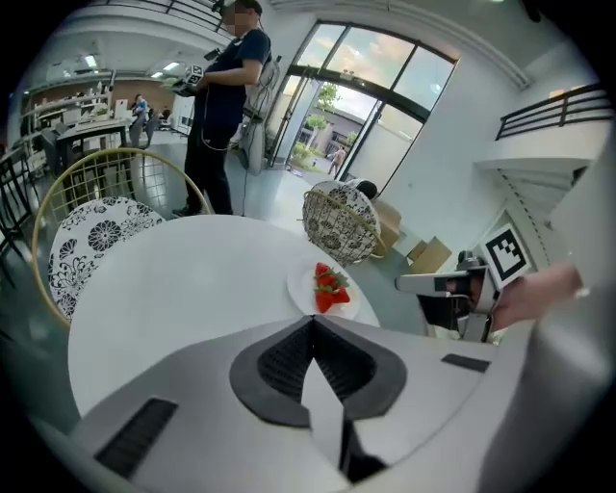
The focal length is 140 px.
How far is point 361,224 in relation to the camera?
52.3cm

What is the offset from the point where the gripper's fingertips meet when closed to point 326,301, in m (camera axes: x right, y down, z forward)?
(0.022, 0.043, 0.131)

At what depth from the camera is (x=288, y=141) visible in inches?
118.22

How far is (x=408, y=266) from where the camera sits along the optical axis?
253.1 centimetres

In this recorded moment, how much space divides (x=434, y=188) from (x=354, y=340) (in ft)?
10.913

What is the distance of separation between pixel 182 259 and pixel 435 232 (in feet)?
11.265

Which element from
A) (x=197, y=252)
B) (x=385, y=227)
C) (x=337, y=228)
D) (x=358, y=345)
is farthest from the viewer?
(x=385, y=227)

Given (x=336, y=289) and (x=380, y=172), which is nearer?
(x=336, y=289)

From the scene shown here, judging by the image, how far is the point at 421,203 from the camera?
7.669 ft

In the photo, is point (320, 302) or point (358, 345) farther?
point (320, 302)

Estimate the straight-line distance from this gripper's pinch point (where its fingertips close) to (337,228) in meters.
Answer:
0.519

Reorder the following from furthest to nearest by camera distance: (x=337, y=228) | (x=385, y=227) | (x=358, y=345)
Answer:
(x=385, y=227)
(x=337, y=228)
(x=358, y=345)

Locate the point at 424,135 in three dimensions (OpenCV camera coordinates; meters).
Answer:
(2.187, -2.100, 1.918)

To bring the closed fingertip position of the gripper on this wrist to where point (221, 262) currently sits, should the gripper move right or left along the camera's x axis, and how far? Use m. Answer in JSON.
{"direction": "left", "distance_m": 0.171}

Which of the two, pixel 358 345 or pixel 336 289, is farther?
pixel 336 289

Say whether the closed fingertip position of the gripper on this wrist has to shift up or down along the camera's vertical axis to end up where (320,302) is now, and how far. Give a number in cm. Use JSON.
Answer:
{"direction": "down", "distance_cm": 4.6}

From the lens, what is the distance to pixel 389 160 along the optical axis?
2.543 m

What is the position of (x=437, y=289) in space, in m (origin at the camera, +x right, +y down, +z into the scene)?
(0.165, 0.056, 0.148)

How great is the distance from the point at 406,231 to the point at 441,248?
2.561 feet

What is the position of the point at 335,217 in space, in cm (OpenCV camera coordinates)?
(10.5, -11.7, 57.7)

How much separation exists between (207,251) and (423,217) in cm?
325.6

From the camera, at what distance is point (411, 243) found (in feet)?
8.567

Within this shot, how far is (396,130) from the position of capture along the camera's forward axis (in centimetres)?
227.5

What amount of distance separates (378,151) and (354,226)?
3093mm

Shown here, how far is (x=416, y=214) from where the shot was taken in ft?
7.982

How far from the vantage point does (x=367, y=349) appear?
0.194ft

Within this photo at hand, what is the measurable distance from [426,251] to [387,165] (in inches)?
76.21
